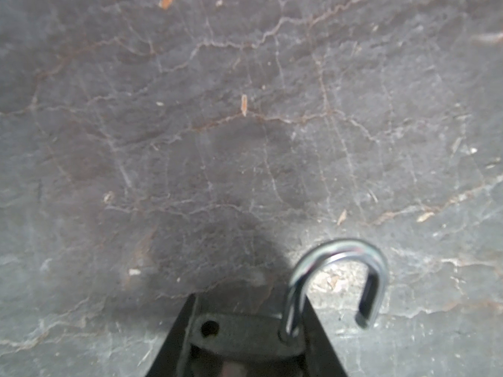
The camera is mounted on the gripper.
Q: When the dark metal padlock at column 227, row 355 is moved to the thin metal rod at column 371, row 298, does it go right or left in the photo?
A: right
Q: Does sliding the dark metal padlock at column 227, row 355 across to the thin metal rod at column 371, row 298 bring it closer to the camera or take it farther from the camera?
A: farther
